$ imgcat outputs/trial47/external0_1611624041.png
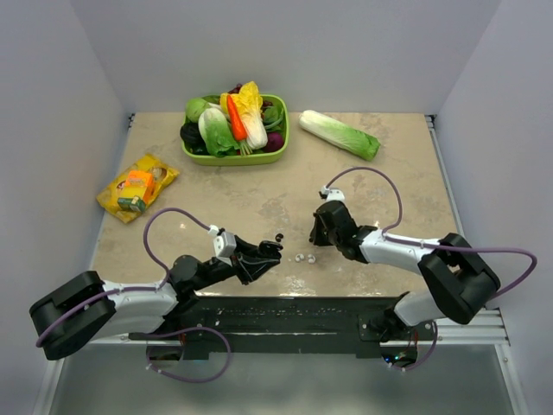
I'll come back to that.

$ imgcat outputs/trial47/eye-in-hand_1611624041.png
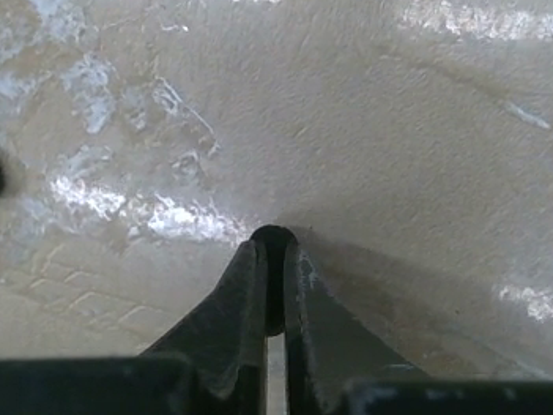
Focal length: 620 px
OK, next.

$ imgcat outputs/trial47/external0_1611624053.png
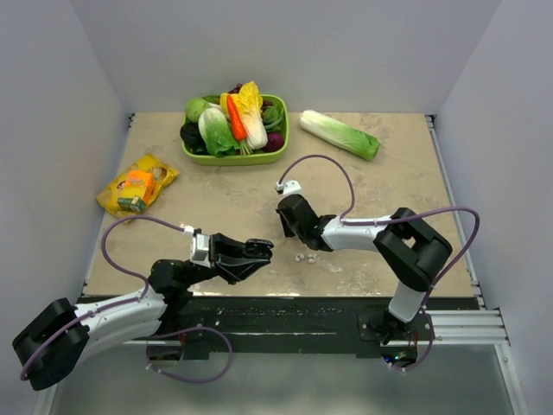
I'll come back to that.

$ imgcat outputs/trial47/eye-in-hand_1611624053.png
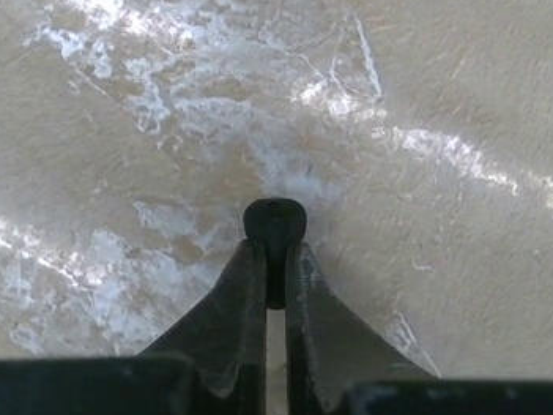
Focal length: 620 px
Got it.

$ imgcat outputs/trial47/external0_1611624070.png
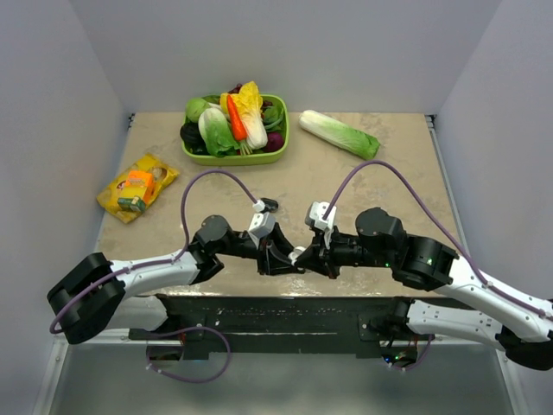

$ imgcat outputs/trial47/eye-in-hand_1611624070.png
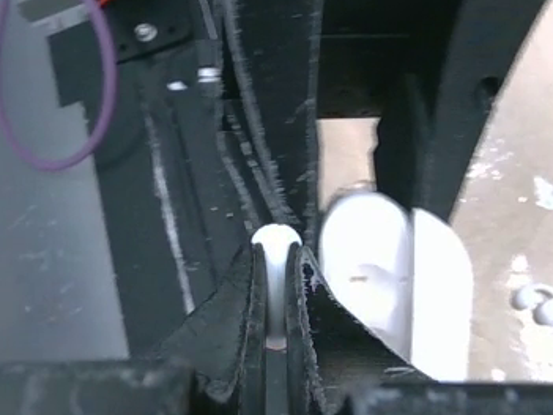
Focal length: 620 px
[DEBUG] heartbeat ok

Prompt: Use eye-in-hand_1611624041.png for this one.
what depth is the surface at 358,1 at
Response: 149 millimetres

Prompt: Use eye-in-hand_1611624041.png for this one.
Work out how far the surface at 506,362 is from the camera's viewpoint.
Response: 154 millimetres

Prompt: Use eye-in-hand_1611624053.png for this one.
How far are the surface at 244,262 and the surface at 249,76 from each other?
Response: 56 millimetres

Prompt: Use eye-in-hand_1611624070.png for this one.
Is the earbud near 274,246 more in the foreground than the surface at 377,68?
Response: yes

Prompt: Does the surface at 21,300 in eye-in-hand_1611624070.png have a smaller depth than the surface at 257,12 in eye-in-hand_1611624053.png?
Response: no

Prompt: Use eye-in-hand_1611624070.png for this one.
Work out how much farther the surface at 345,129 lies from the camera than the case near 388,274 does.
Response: 268 millimetres

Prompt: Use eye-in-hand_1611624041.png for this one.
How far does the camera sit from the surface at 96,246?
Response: 180 millimetres

